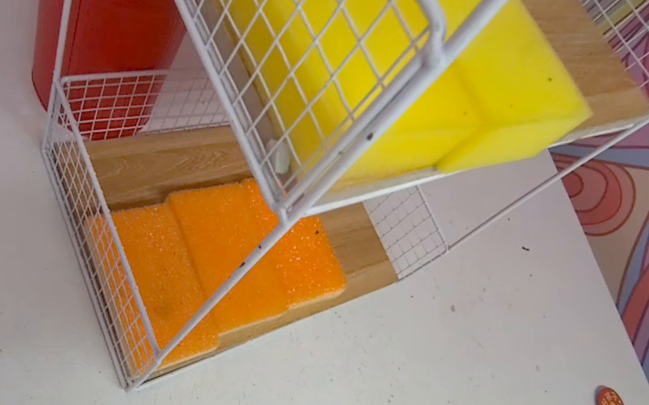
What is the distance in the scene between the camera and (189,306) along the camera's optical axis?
364mm

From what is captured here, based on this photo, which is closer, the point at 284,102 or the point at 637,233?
the point at 284,102

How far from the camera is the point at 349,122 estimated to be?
0.505 ft

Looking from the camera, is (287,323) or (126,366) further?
(287,323)

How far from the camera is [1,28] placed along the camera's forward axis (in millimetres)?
423

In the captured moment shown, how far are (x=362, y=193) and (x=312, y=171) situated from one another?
0.043 metres

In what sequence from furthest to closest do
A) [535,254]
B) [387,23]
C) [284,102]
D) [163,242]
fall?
[535,254], [163,242], [284,102], [387,23]

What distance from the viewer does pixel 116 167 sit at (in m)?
0.408

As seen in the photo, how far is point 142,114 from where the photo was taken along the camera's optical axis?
0.428m

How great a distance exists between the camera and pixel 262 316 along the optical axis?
1.300ft

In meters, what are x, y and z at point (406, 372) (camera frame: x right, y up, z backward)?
(0.076, -0.156, -0.495)

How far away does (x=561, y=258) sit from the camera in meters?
0.739

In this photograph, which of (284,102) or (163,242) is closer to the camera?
(284,102)

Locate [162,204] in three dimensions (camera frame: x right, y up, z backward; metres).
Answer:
(-0.130, -0.002, -0.391)

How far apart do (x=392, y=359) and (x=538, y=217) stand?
1.181 feet

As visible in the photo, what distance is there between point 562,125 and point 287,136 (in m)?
0.128

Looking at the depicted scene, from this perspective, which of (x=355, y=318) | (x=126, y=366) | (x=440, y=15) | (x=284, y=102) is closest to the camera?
(x=440, y=15)

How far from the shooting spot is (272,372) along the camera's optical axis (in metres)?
0.414

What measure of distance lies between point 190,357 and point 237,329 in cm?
4.4

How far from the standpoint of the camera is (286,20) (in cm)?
17.0

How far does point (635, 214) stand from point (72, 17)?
30.89 inches

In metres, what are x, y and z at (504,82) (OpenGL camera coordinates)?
(0.067, 0.041, -0.217)

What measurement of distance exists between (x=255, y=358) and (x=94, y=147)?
21.2 centimetres
